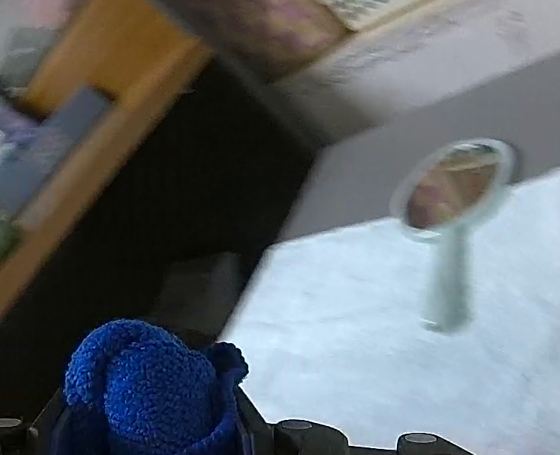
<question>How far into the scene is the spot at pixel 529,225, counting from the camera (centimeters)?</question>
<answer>28.8 cm</answer>
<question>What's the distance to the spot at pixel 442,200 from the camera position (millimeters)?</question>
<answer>358 mm</answer>
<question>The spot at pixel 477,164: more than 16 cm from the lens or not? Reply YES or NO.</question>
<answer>YES</answer>
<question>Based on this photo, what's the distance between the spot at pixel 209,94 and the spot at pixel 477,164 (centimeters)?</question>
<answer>38.7 cm</answer>
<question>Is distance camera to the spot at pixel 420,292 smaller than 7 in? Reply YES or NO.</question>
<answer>NO</answer>
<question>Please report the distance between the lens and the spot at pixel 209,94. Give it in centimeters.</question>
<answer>66.0 cm</answer>
